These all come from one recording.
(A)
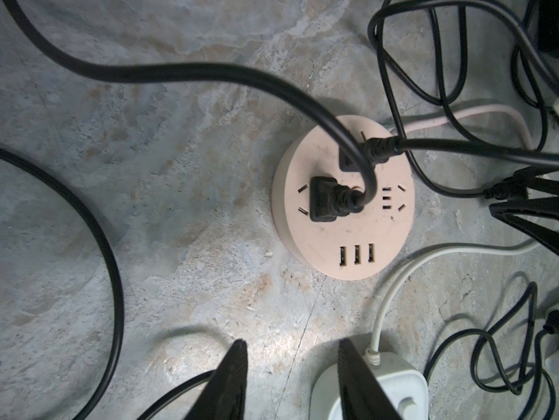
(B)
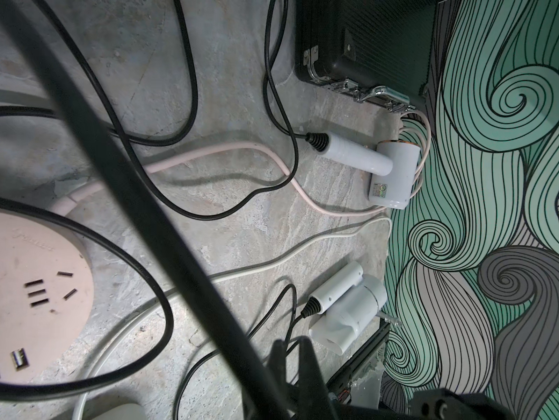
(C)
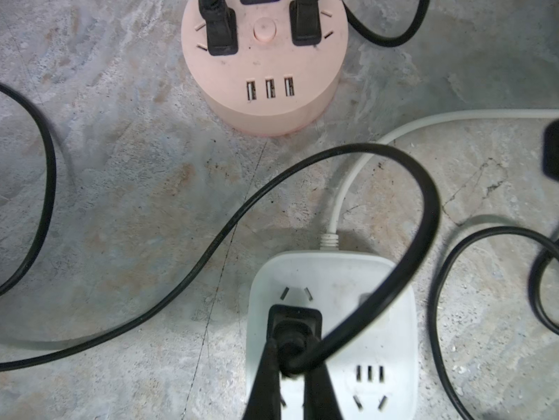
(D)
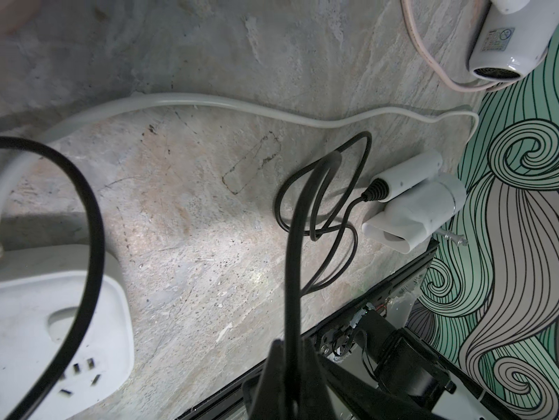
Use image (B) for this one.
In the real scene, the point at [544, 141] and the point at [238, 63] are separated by 20.9 inches, point to point.
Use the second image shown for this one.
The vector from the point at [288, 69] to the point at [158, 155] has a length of 7.1 inches.
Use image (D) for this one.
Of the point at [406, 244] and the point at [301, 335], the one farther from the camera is the point at [301, 335].
